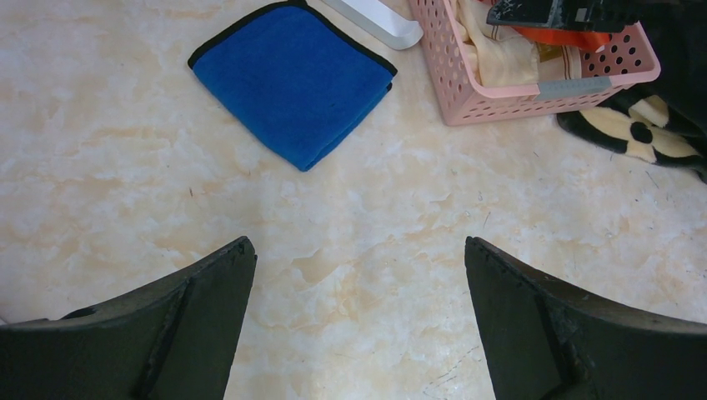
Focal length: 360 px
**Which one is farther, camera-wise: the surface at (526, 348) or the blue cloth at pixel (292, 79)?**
Looks like the blue cloth at pixel (292, 79).

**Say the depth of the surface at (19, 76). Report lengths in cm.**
33.7 cm or so.

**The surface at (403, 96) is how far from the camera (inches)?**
Looks like 15.7 in.

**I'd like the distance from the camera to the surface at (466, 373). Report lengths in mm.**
It's about 330 mm away.

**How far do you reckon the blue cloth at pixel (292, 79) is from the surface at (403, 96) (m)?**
Straight line: 0.122 m.

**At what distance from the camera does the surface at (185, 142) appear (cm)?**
34.6 cm.

